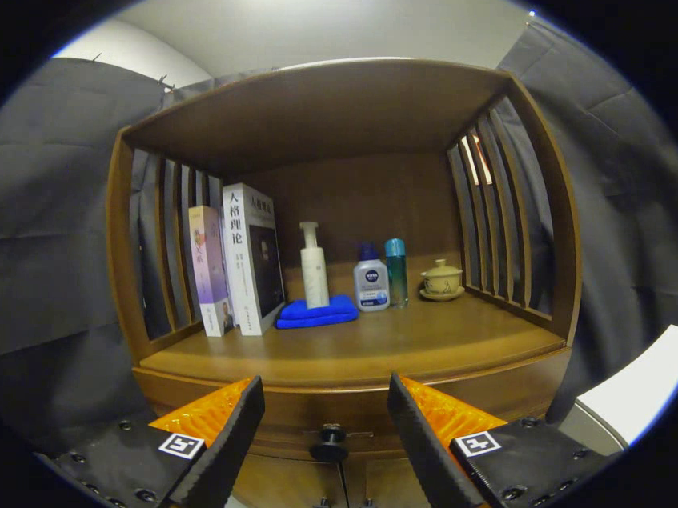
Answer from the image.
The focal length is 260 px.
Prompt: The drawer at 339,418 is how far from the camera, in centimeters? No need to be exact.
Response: I'd estimate 20 cm.

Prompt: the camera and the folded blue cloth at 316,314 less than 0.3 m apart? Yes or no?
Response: No.

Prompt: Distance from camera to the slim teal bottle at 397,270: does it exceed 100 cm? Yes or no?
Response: No.

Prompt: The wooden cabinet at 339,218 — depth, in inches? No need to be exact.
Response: Maybe 22 in.

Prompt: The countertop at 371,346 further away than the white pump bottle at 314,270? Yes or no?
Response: No.

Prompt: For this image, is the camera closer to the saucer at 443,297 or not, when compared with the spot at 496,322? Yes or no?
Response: No.

